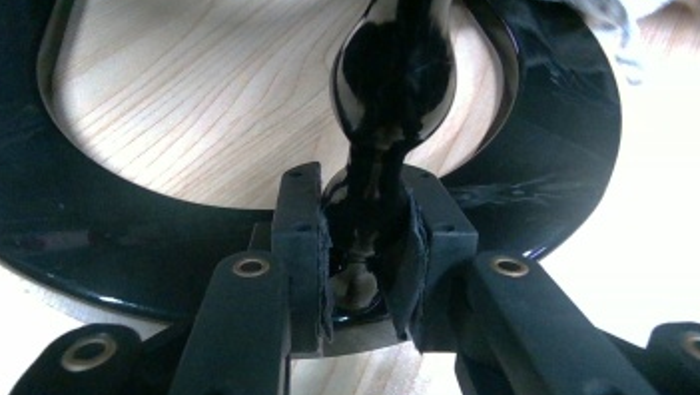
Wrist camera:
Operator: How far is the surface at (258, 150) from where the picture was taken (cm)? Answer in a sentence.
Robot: The camera depth at the surface at (258, 150) is 15.5 centimetres.
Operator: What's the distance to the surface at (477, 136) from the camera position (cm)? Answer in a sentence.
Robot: From the lens, the surface at (477, 136) is about 16.9 centimetres away.
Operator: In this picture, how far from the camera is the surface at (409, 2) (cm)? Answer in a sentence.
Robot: The distance between the lens and the surface at (409, 2) is 6.4 centimetres.
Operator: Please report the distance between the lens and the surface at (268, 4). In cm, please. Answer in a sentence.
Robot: The surface at (268, 4) is at a depth of 21.5 centimetres.
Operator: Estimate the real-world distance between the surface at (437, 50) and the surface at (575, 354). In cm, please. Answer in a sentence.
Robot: The actual distance between the surface at (437, 50) and the surface at (575, 354) is close to 4.7 centimetres.
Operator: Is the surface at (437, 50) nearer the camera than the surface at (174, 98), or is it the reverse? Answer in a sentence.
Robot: Of the surface at (437, 50) and the surface at (174, 98), the one in front from the camera's view is the surface at (437, 50).
